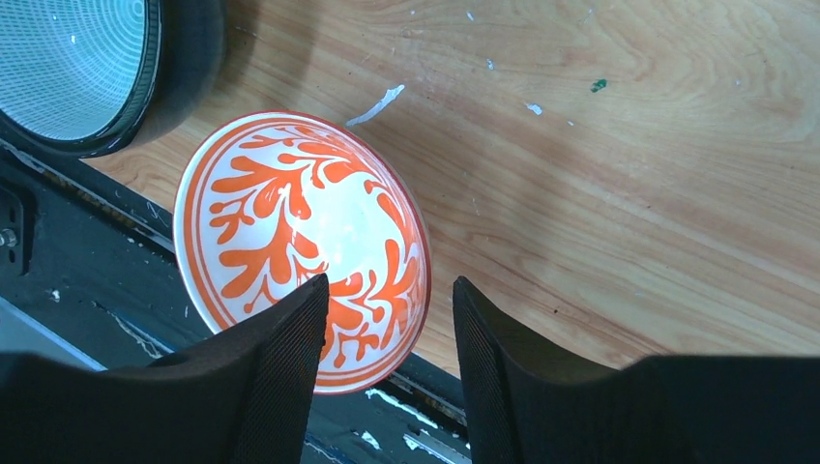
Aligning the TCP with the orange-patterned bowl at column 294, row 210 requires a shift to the left.
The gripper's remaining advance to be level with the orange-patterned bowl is 0.06 m.
